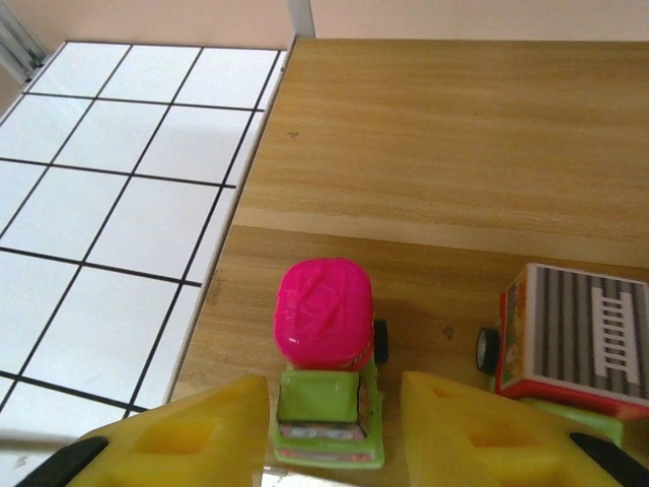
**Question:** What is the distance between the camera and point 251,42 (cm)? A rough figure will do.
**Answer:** Close to 47 centimeters.

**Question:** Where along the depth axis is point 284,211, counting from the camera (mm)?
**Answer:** 157 millimeters, roughly.

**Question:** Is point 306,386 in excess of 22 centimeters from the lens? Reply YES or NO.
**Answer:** NO.

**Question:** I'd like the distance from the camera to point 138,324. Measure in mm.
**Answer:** Close to 318 millimeters.

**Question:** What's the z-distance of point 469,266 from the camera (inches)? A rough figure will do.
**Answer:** I'd say 5 inches.

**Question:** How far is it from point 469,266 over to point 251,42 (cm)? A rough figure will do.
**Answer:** Estimated: 44 centimeters.

